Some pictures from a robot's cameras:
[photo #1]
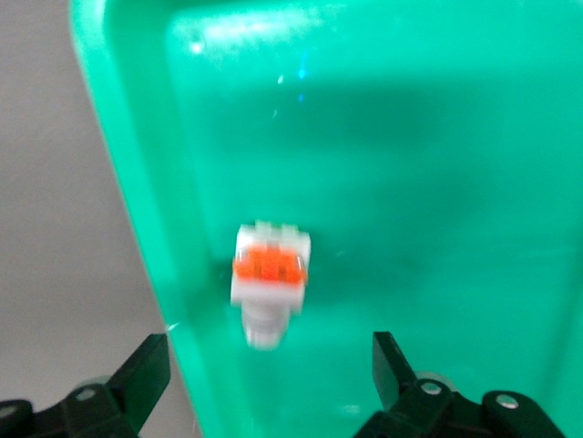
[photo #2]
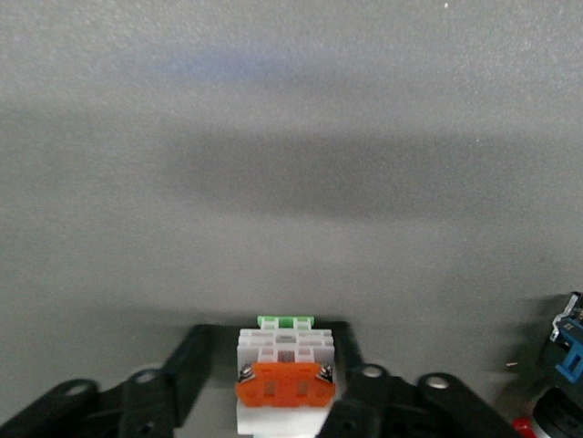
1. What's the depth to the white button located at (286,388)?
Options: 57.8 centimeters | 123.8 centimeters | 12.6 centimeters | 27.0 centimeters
12.6 centimeters
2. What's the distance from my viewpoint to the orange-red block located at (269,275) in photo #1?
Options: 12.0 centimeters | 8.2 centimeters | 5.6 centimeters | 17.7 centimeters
17.7 centimeters
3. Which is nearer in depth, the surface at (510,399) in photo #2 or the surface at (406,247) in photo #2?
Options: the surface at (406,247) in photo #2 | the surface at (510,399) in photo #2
the surface at (406,247) in photo #2
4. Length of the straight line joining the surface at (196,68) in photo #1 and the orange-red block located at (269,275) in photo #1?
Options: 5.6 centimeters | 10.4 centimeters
10.4 centimeters
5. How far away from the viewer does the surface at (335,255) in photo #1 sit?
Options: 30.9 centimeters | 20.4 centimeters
20.4 centimeters
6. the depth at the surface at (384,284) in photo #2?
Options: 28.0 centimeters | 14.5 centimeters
14.5 centimeters
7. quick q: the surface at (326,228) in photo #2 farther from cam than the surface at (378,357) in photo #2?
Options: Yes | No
No
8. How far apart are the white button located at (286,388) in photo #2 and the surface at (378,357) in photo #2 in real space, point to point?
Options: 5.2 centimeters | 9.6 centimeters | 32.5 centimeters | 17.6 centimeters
5.2 centimeters
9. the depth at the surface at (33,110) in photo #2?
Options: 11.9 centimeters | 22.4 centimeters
11.9 centimeters
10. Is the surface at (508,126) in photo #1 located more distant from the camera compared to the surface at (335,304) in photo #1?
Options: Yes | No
No
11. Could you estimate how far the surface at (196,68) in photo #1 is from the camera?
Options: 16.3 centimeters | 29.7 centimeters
16.3 centimeters
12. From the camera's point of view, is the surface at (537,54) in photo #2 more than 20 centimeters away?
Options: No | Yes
No
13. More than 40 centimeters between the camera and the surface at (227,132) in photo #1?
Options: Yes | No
No
